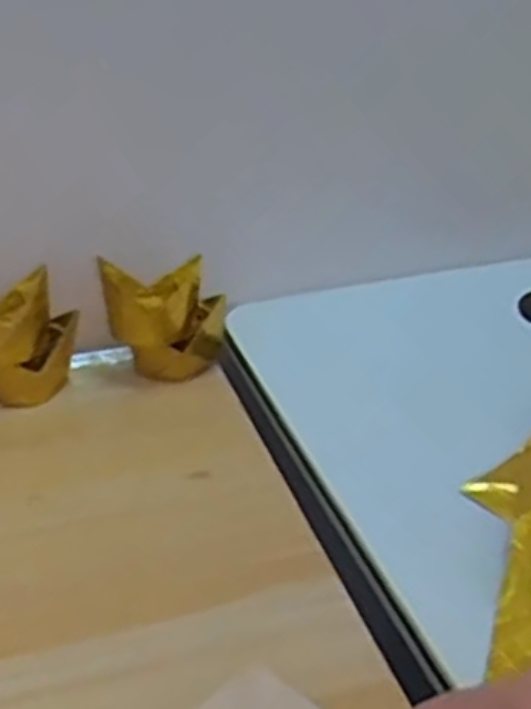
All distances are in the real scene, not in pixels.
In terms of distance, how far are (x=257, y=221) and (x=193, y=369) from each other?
234mm

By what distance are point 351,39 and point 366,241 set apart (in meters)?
0.16

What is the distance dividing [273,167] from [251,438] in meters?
0.28

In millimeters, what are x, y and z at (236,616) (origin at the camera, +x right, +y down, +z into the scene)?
(-12, 106, 408)

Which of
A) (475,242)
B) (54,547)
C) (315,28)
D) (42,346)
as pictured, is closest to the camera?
(54,547)

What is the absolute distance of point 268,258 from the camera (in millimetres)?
769

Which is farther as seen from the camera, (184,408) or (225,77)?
(225,77)

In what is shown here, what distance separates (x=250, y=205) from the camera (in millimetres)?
753

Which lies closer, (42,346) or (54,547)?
(54,547)

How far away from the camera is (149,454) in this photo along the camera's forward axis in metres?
0.50

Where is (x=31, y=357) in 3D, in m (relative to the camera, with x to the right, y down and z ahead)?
(-0.127, 0.002, 0.530)

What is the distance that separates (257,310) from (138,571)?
0.25 m

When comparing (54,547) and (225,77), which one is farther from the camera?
(225,77)

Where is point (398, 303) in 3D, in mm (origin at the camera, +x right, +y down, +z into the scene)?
(81, -32, 624)

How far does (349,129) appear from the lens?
0.68m

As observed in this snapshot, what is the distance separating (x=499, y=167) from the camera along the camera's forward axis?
64.4 centimetres

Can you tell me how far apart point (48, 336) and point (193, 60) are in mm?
254

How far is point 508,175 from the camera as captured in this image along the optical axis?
645 millimetres

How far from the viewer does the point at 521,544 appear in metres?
0.42

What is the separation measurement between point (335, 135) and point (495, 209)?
11.7 cm

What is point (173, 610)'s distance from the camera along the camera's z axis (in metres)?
0.41

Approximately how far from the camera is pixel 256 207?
29.59 inches

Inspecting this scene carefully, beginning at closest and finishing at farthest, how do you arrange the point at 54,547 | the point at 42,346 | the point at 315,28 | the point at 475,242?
the point at 54,547, the point at 42,346, the point at 315,28, the point at 475,242
